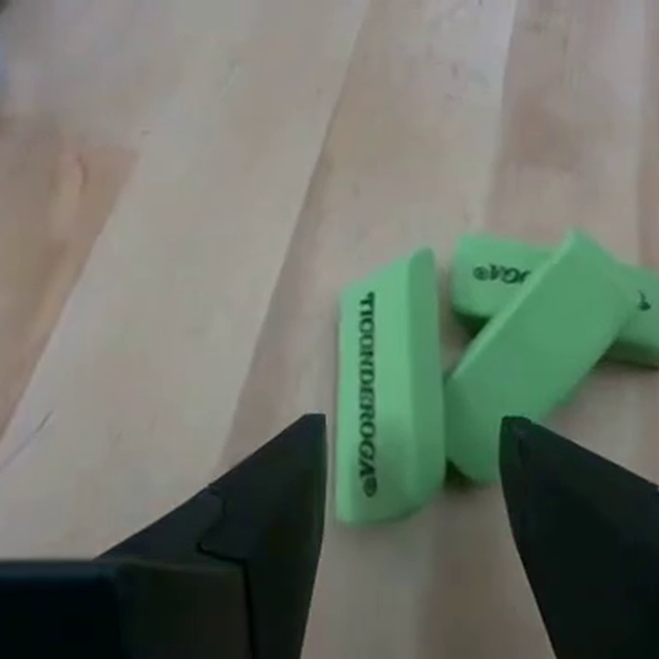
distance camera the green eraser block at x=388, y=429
~11.2 cm

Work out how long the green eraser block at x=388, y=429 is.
~5.2 cm

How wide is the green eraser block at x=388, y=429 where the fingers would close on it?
~2.1 cm

